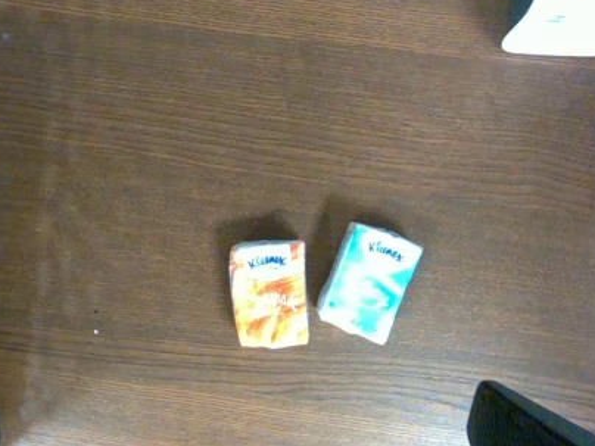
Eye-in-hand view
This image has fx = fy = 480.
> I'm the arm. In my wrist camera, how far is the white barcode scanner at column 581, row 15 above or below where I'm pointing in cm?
7.0 cm up
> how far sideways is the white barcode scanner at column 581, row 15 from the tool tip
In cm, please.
22.0 cm right
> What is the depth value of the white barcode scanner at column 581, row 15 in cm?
about 30.3 cm
